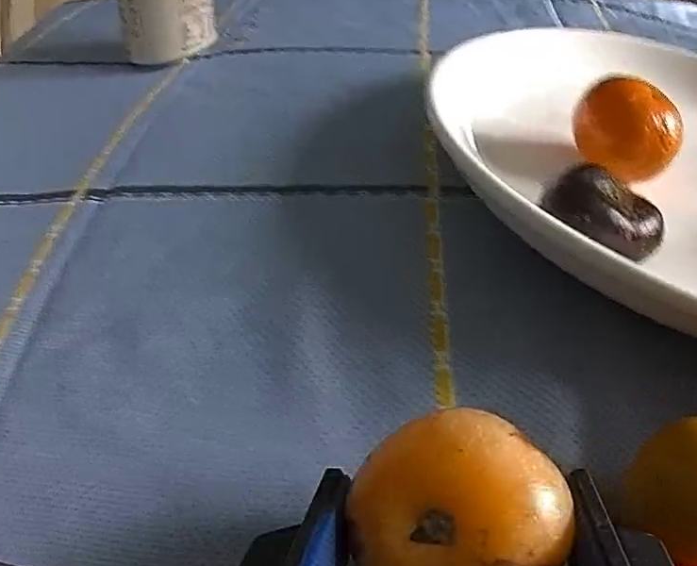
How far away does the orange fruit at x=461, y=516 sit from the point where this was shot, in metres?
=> 0.092 m
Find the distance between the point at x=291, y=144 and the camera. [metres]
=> 0.266 m
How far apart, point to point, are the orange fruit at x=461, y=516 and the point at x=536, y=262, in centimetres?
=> 13.0 cm
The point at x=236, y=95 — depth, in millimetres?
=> 308 mm
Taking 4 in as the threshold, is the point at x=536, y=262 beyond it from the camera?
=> yep
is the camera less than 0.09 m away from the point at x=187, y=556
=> nope
